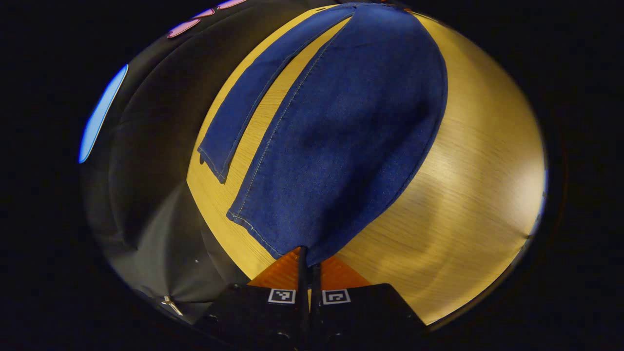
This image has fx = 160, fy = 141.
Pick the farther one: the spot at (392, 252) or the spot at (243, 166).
the spot at (243, 166)
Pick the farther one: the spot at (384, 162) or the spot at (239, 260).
the spot at (239, 260)
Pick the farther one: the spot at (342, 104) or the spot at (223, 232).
the spot at (223, 232)
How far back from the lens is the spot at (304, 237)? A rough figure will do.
14 centimeters
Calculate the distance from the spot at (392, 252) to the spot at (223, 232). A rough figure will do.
28 centimeters
